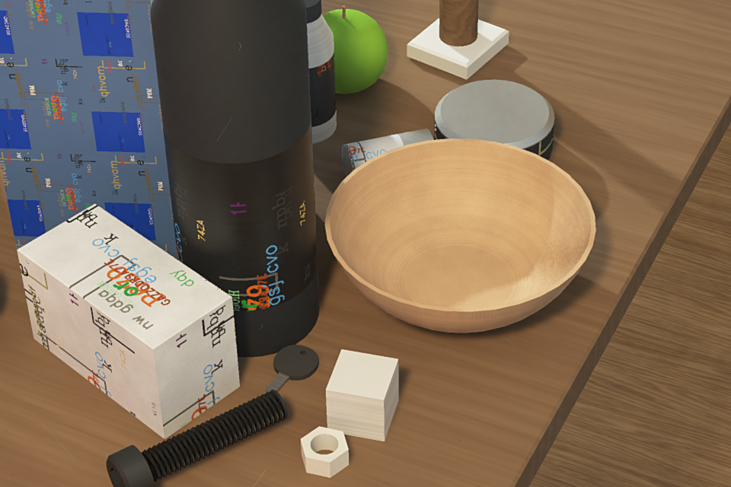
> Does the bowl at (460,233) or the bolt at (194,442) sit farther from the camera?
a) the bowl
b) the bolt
a
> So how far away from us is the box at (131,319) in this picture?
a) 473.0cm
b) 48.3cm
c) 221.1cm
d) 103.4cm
d
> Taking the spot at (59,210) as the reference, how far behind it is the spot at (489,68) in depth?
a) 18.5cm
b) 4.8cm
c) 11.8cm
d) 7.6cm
a
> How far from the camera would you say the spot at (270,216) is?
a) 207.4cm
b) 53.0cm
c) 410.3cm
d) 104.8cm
d
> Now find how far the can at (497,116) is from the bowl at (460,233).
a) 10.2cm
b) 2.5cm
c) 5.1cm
a
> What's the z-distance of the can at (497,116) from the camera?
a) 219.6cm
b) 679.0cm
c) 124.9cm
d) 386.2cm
c
